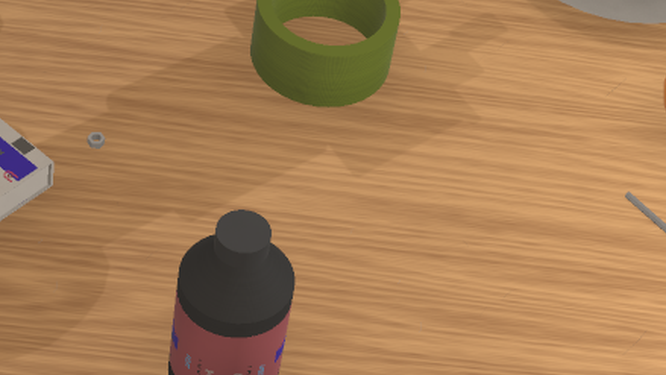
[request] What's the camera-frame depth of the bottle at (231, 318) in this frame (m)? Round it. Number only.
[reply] 1.0
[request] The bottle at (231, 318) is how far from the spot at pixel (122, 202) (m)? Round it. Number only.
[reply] 0.2
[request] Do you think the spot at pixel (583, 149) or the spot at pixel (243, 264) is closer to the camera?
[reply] spot at pixel (243, 264)
